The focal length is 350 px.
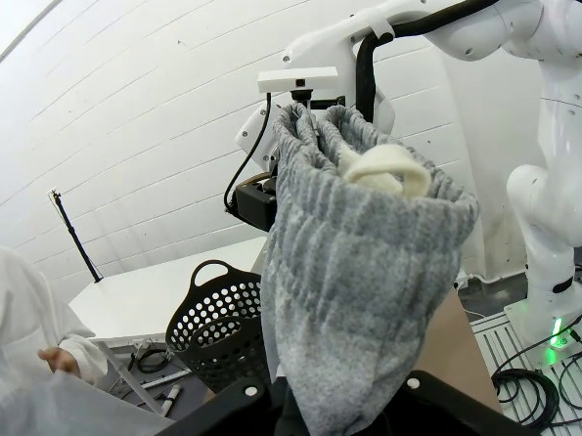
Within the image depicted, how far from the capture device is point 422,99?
156.9 centimetres

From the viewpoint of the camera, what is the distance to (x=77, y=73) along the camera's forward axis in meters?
1.667

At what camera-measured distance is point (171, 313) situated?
44.91 inches

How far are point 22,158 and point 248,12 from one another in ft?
5.898

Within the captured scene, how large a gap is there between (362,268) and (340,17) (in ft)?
5.598

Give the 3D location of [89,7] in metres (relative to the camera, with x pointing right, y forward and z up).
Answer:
(-1.130, 1.505, 1.187)

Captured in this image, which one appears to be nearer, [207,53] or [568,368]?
[568,368]

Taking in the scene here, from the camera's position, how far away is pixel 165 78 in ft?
5.416

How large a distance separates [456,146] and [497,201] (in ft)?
1.243

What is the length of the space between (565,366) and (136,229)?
2.136 meters

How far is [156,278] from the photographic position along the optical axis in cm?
148.6

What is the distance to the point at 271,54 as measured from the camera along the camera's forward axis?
5.152 feet

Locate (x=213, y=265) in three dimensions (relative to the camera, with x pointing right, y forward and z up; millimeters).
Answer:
(-309, 1387, -189)

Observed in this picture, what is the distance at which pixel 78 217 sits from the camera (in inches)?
80.67

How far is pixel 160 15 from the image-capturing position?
151.2cm

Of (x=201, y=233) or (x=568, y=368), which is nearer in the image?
(x=568, y=368)

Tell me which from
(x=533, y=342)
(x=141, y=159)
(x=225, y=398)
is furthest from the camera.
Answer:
(x=141, y=159)

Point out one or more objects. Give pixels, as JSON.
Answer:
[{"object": "waistband", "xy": [379, 217]}, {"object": "white drawstring knot", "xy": [384, 167]}]
